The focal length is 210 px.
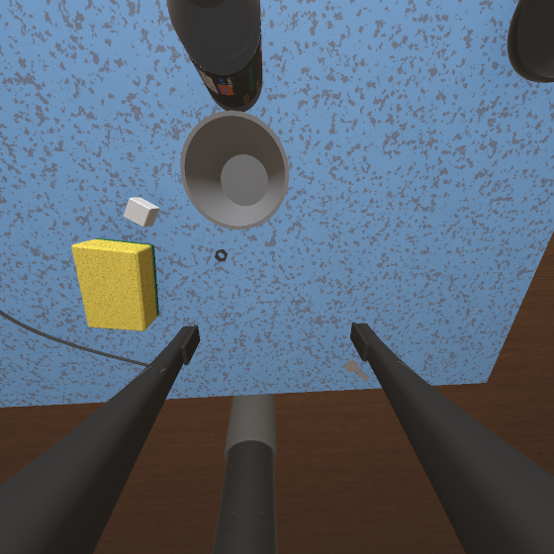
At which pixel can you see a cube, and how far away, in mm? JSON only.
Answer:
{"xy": [140, 212], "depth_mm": 216}

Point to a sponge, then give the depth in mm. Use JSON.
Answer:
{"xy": [117, 283], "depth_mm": 225}

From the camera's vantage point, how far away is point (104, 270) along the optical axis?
0.219 metres

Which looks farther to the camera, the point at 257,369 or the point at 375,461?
the point at 375,461

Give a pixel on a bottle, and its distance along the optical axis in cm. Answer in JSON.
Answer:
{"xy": [223, 46], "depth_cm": 12.2}

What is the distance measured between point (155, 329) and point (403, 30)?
0.414 metres

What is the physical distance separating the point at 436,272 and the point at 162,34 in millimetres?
380

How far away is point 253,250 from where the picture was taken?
0.844 feet

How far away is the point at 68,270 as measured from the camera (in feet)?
0.837

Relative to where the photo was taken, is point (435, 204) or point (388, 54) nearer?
point (388, 54)

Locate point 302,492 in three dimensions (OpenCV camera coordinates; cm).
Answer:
(20.9, 178.5, 178.0)

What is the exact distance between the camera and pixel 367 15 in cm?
18.7

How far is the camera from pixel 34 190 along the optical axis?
0.223 m

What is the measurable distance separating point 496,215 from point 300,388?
346 mm

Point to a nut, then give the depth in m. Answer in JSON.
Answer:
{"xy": [219, 258], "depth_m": 0.253}

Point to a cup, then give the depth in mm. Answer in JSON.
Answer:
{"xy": [234, 169], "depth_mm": 222}

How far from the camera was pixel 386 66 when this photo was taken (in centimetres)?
20.1

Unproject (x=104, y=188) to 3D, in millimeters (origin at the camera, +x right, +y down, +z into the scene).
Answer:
(-182, -93, 226)

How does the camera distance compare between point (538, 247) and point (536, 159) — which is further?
point (538, 247)

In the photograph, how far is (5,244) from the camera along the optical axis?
0.241 metres

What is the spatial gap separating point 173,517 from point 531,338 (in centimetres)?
299.9

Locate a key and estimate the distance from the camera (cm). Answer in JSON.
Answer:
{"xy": [354, 367], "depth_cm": 32.5}

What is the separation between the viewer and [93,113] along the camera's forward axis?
7.98 inches
